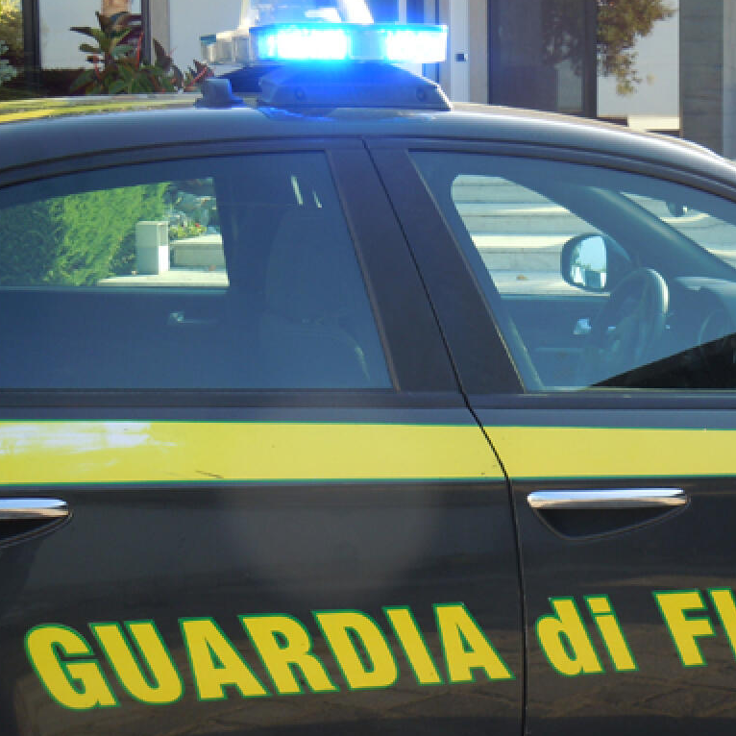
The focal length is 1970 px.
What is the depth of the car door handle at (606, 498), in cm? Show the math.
Endpoints: (526, 500), (687, 497)
Physical span ≈ 24.6 cm
Apparent span = sqrt((687 - 526)^2 + (500 - 497)^2) = 161 px
Distance = focal length * physical span / apparent span = 1970 * 24.6 / 161 = 301.0 cm
